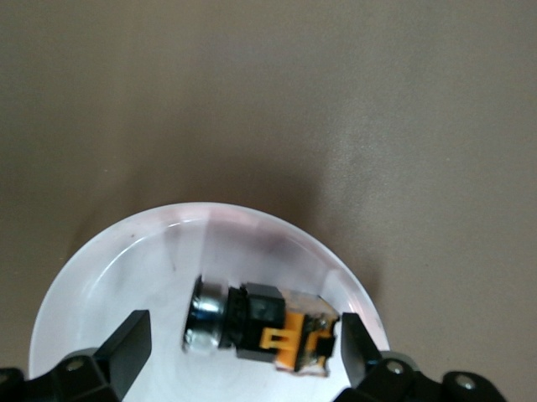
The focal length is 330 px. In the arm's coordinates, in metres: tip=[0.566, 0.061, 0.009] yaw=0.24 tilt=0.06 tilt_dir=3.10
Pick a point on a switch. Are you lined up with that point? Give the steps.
Switch: pixel (264, 327)
Where the gripper would land: (249, 320)
Offset right in the image ≈ 0.009 m
Offset up in the image ≈ 0.007 m (measured in the arm's xy plane; from this camera angle, the point appears below the landing spot)
Image right, in the arm's axes = (cos(yaw), sin(yaw)) = (cos(0.24), sin(0.24)) = (0.971, 0.238)
Image up, in the arm's axes = (-sin(yaw), cos(yaw)) = (-0.238, 0.971)
Move = offset right * image right + offset up * image up = 0.009 * (0.971, 0.238) + 0.007 * (-0.238, 0.971) = (0.007, 0.009) m
Goal = tip + move = (0.566, 0.061) + (0.007, 0.009) = (0.573, 0.070) m
Length of the move = sqrt(0.007^2 + 0.009^2) = 0.011 m
Lined up (within 0.02 m)? 0.011 < 0.02, so yes
